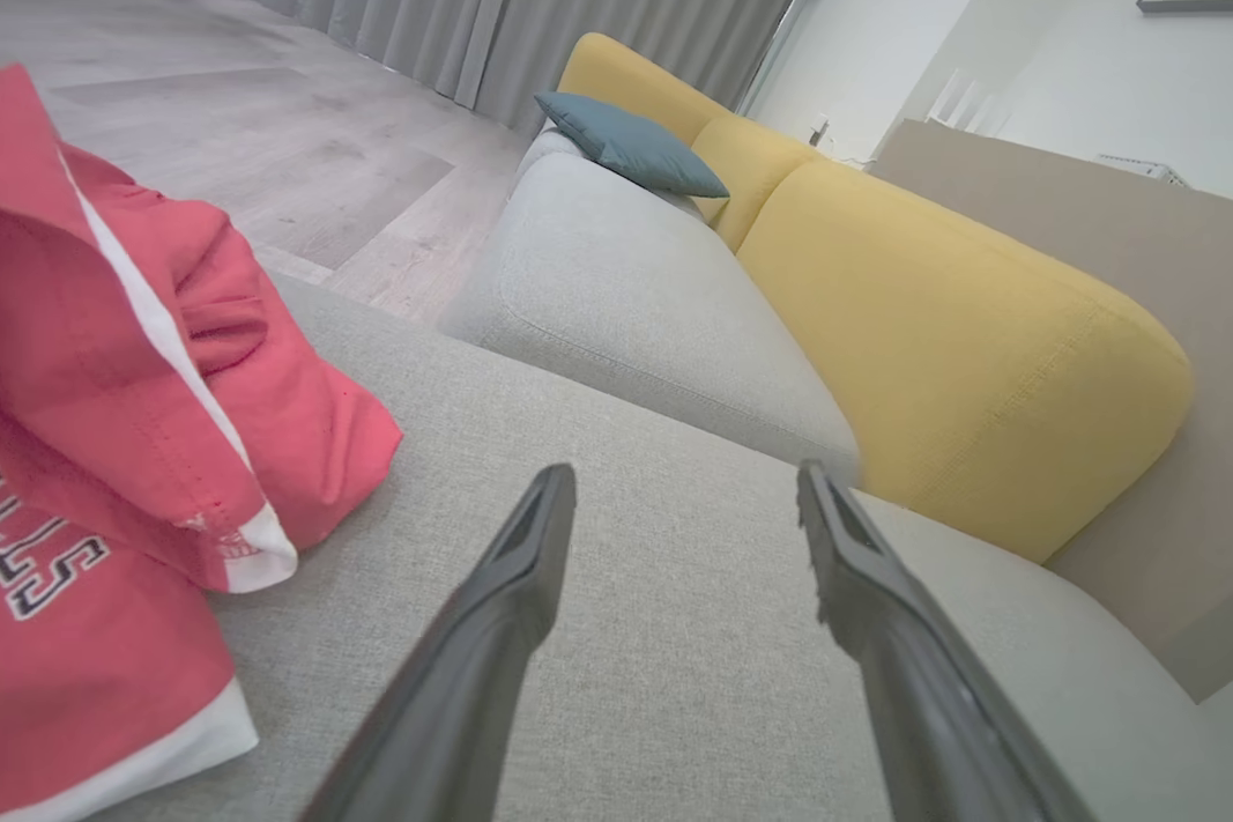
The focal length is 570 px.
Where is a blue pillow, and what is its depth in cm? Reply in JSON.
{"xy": [628, 143], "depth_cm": 158.6}
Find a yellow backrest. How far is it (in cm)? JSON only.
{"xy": [1008, 378], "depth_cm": 70.2}
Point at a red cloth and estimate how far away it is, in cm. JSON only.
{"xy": [155, 409], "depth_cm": 15.7}
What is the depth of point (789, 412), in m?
0.74
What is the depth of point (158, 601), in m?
0.15
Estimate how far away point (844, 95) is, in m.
2.15
